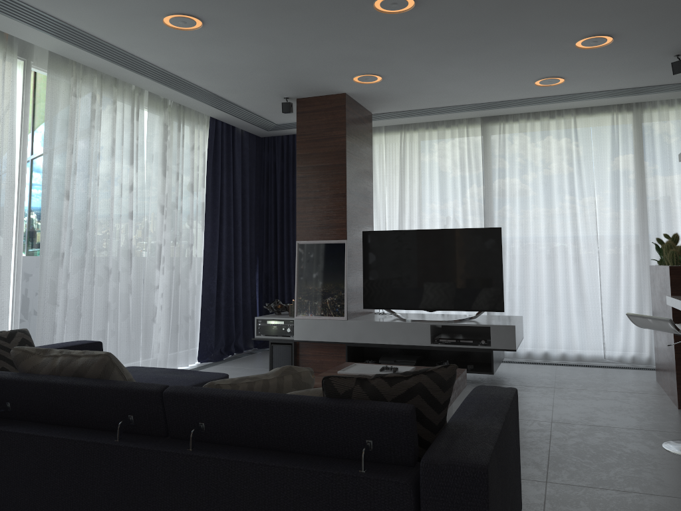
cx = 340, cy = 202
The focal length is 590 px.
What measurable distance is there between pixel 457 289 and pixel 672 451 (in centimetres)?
214

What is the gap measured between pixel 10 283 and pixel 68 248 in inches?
20.0

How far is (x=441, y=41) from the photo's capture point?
13.6ft

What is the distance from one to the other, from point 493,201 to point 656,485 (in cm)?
388

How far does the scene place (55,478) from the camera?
6.28ft

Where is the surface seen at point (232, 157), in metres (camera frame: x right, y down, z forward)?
(-1.23, -0.52, 6.69)

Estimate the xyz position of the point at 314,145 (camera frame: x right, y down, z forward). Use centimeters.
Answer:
(-24, -53, 545)

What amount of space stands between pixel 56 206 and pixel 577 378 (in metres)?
4.46

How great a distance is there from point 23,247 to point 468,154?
14.3 feet

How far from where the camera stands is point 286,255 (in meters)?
6.98

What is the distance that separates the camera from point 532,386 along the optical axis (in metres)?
4.72

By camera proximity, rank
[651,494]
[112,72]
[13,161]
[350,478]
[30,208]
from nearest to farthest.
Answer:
[350,478], [651,494], [13,161], [30,208], [112,72]

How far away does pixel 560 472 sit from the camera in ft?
9.21

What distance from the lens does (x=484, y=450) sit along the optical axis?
5.11 feet

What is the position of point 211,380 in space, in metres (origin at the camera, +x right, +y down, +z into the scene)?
(-0.79, 1.09, 3.61)

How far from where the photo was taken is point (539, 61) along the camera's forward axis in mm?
4577

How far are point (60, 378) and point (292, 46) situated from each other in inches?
112

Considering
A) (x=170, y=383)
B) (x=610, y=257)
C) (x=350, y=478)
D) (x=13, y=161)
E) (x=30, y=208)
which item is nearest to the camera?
(x=350, y=478)

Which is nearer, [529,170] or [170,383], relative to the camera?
[170,383]

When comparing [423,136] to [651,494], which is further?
[423,136]

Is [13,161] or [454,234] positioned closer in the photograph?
[13,161]

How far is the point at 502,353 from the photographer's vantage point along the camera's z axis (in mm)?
5290

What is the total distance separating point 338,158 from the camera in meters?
5.34
